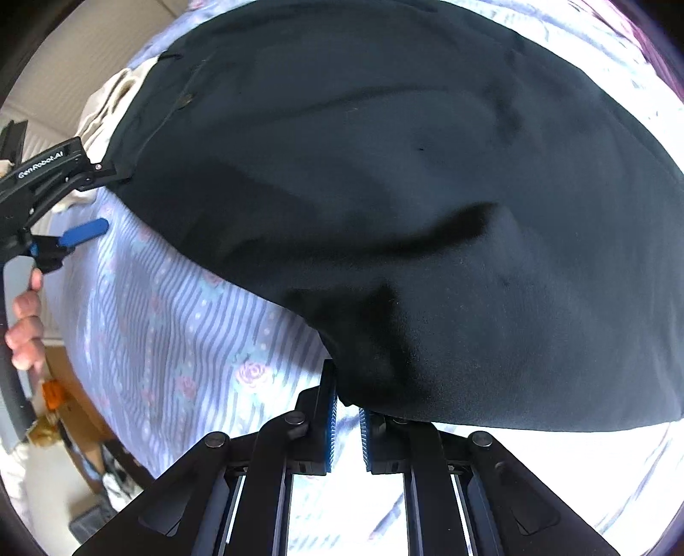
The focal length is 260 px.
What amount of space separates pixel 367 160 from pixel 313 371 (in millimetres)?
106

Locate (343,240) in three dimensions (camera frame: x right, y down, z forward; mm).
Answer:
(-1, -23, 112)

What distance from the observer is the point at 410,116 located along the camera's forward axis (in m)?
0.106

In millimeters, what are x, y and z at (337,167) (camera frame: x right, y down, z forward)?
(-4, -57, 108)

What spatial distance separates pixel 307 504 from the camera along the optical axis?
0.130 meters

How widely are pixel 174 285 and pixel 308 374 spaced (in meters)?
0.115

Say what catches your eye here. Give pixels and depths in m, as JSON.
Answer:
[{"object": "pants", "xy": [385, 193], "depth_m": 0.103}]

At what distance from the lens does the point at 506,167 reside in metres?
0.100

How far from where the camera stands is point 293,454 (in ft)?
0.211

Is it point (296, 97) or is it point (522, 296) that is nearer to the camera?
point (522, 296)

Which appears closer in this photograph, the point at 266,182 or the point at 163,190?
the point at 266,182

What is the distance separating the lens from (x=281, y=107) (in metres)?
0.119

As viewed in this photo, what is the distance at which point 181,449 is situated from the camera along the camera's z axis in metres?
0.153

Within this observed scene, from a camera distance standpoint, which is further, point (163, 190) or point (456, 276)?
point (163, 190)

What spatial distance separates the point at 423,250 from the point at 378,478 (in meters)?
0.124

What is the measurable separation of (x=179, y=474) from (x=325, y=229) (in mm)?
105

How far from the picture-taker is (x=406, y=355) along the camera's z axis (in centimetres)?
9.0

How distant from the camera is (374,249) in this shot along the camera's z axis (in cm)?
10.8
